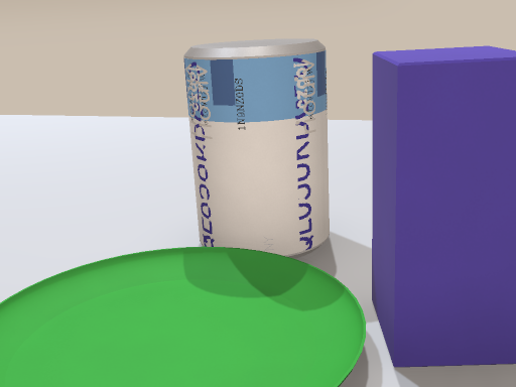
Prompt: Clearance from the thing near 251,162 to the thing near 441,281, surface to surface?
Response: 5.7 cm

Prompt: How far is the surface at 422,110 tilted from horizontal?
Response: 90°

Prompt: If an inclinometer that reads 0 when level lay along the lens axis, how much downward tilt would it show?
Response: 17°

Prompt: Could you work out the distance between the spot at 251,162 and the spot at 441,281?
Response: 12.0 cm

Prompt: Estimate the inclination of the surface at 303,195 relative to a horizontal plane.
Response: 90°

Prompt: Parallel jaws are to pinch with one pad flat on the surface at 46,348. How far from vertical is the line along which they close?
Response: 0°

